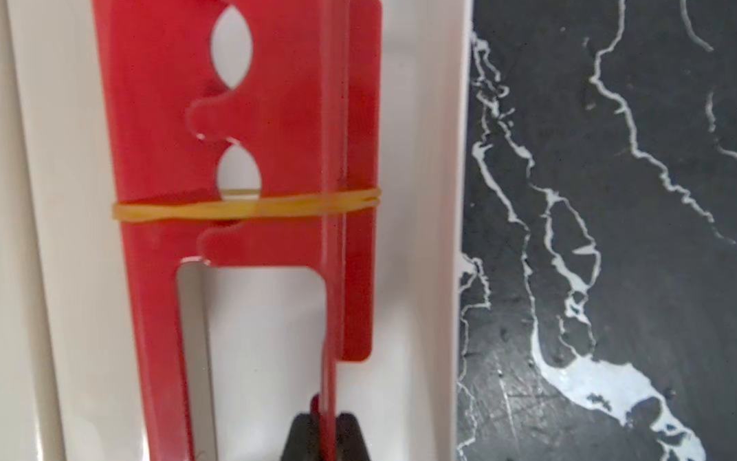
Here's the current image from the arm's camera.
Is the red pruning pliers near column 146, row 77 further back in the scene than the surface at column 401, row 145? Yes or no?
No
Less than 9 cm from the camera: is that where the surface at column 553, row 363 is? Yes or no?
No
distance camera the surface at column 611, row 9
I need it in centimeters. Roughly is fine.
11 cm
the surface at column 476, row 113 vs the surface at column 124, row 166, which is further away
The surface at column 476, row 113
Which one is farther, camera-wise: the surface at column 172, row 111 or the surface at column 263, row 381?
The surface at column 263, row 381
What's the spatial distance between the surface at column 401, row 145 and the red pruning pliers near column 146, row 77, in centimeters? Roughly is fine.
7 cm
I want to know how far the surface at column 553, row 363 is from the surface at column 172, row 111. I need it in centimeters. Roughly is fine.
11 cm
